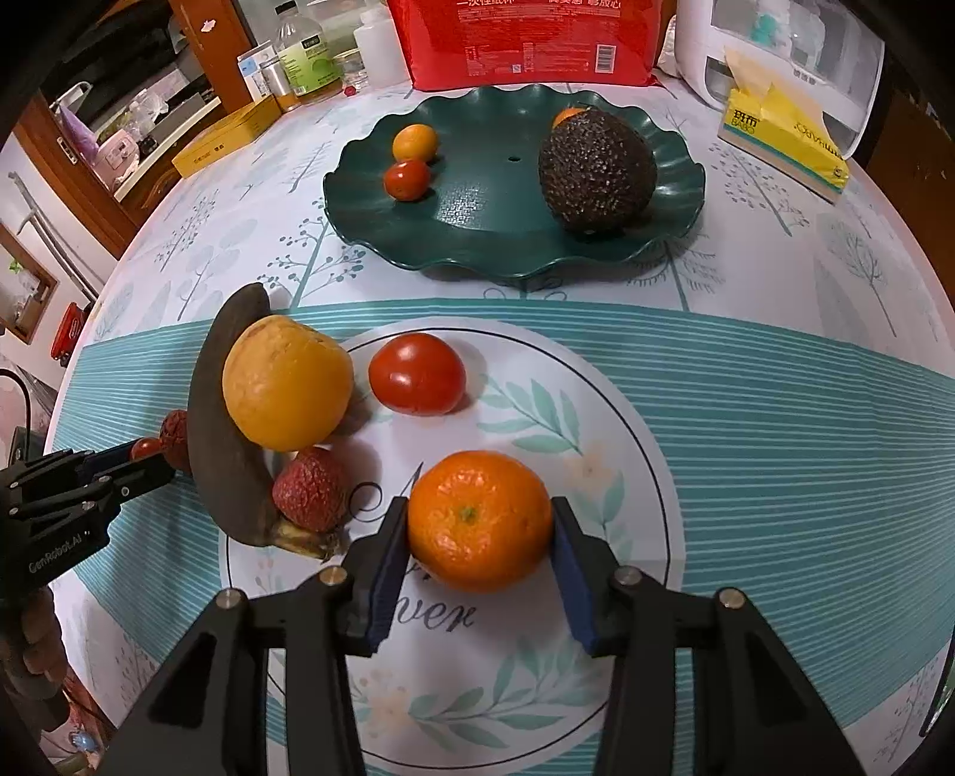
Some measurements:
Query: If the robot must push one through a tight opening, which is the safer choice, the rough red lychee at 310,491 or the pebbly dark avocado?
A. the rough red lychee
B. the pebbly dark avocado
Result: A. the rough red lychee
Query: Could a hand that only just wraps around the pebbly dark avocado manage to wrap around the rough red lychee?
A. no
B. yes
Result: B. yes
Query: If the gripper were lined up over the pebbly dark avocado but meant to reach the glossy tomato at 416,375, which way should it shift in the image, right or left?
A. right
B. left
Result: B. left
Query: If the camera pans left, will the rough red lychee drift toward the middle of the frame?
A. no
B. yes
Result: B. yes
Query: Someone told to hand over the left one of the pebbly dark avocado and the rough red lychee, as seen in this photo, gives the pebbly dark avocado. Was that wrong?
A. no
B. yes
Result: B. yes
